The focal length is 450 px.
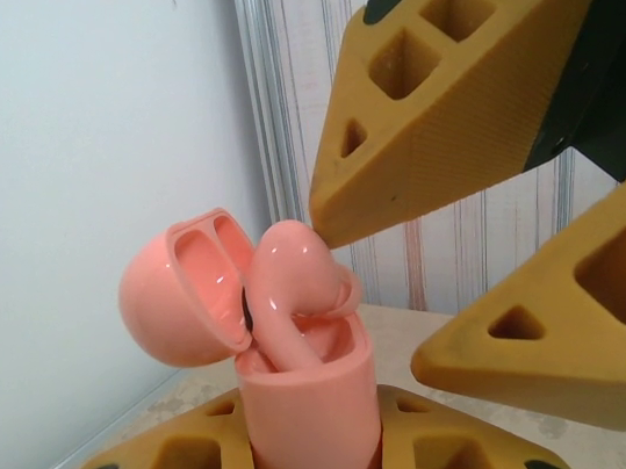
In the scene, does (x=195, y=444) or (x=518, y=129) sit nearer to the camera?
(x=195, y=444)

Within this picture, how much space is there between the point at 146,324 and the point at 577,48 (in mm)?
89

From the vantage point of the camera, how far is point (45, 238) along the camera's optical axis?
562 mm

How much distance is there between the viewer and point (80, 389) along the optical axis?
0.614m

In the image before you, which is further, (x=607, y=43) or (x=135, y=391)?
(x=135, y=391)

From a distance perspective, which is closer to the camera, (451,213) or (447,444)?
(447,444)

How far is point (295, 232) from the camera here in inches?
2.86

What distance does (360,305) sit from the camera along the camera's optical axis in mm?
773

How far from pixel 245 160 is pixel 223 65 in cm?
17.6

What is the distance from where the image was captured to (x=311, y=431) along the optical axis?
0.060 meters

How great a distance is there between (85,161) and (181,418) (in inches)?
23.99

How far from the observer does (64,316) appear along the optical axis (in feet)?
1.932

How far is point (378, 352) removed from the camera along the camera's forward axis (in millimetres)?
636

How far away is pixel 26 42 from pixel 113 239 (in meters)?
0.264

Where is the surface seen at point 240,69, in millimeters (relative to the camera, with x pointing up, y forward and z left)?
(311, 856, 135)

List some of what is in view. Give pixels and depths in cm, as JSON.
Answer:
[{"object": "salmon-pink charging case", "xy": [308, 433], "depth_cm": 6.0}]

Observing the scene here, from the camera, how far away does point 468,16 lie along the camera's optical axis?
75 millimetres

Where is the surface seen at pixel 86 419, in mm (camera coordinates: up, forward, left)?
(-259, 623, 317)
